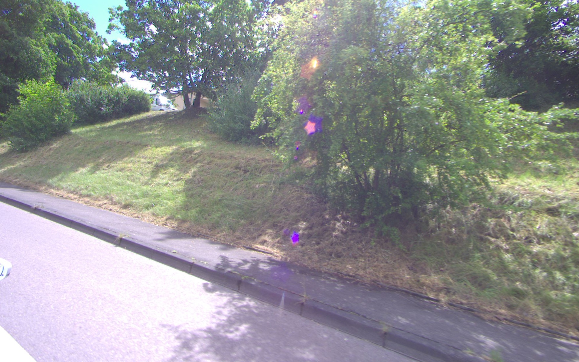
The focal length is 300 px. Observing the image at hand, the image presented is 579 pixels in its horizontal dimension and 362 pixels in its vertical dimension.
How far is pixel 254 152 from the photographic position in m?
11.4

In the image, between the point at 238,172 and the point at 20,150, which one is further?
the point at 20,150

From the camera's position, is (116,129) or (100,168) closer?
(100,168)

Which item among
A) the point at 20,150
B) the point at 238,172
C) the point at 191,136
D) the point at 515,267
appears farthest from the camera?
the point at 20,150

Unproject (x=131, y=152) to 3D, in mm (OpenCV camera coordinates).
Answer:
(-7174, -1581, 13350)

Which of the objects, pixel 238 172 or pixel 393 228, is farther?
pixel 238 172

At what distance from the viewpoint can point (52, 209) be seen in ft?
26.0

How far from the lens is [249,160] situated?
33.6 ft

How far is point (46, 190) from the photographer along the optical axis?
11.3m

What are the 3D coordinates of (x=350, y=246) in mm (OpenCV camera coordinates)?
(1176, 1098, 5900)

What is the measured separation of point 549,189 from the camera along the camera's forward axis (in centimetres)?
623

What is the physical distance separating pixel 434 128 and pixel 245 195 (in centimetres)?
530

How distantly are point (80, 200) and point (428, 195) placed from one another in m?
10.5

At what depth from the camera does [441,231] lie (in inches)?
227

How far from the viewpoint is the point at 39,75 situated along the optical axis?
2371cm

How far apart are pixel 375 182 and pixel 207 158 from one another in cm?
665

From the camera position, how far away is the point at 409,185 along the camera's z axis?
21.0 feet

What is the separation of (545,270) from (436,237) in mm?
1610

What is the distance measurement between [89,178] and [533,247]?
13.5 metres

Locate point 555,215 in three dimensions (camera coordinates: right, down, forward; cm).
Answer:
(502, 48, 564)

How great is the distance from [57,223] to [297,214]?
5570mm

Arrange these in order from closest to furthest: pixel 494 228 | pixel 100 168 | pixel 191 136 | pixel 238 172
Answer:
1. pixel 494 228
2. pixel 238 172
3. pixel 100 168
4. pixel 191 136

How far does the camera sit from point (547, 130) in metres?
5.46
